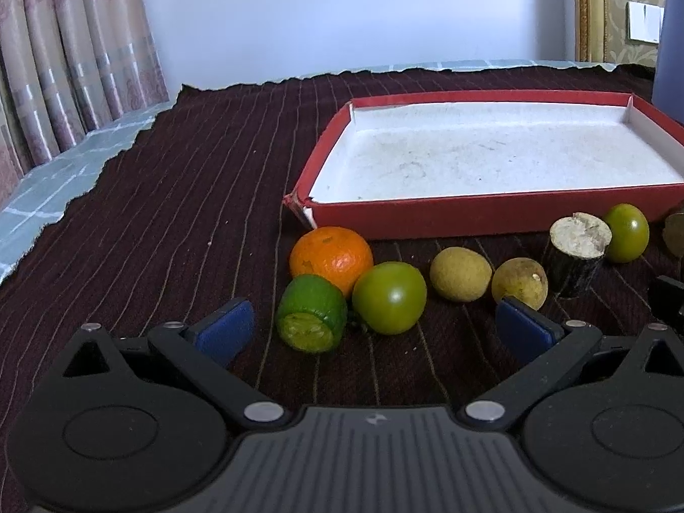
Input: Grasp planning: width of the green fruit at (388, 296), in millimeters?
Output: 33 mm
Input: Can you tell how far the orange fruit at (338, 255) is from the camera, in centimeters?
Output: 18.3 cm
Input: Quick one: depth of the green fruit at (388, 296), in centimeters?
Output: 16.0 cm
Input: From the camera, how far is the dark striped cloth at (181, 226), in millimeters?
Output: 271 mm
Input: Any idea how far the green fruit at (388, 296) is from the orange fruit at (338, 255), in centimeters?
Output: 3.7 cm
